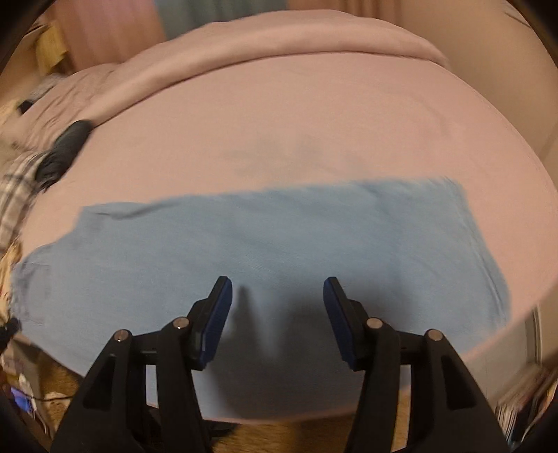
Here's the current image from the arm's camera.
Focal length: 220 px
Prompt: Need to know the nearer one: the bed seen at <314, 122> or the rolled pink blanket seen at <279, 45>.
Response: The bed

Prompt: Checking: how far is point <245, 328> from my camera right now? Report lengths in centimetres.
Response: 13 centimetres

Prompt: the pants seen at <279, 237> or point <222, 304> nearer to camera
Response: Point <222, 304>

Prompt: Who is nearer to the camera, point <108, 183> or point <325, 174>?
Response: Point <325, 174>

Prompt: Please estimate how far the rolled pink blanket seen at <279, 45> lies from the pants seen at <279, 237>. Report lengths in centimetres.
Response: 54 centimetres

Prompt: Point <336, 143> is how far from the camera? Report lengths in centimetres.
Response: 21 centimetres

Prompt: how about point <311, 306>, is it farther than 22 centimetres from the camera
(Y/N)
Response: N

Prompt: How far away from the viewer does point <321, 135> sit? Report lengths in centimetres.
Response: 22 centimetres

